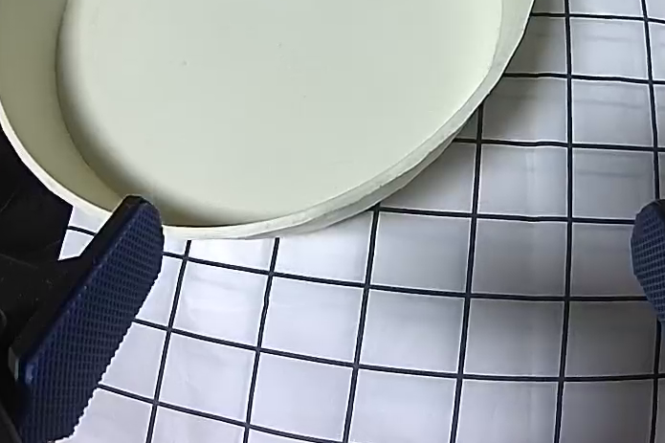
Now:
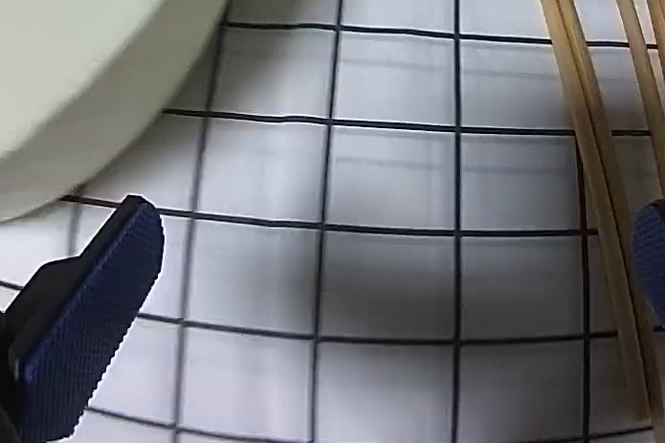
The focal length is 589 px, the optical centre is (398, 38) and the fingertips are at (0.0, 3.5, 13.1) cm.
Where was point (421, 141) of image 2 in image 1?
[628, 158]
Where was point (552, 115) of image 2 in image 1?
out of view
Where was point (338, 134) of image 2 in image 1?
[575, 154]
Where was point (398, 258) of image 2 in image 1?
[612, 241]
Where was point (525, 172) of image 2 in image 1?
out of view
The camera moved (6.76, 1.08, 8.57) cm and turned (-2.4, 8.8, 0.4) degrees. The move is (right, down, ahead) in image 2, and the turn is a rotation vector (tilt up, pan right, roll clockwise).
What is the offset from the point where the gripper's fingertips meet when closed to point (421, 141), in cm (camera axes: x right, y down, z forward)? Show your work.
In image 1: (628, 158)
Lens distortion: too large to triangulate
Depth by eye ≈ 21.4 cm
Right of the camera = (x - centre x) · depth / focal length = (421 - 398) · 21.4 / 589 = 0.8 cm
Down from the camera = (y - centre y) · depth / focal length = (141 - 38) · 21.4 / 589 = 3.7 cm
Offset = (right, down, depth) - fingertips = (0.8, 3.7, 21.4) - (0.0, 3.5, 13.1) = (0.8, 0.2, 8.3) cm
Between the fingers? no
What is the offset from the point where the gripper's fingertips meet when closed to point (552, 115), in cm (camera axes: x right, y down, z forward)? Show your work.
In image 1: out of view, so can't triangulate
Depth by eye ≈ 22.2 cm
Right of the camera ≈ 6.0 cm
Down from the camera ≈ 3.0 cm
Offset = (right, down, depth) - fingertips = (6.0, 3.0, 22.2) - (0.0, 3.5, 13.1) = (6.0, -0.5, 9.1) cm
Between the fingers? no
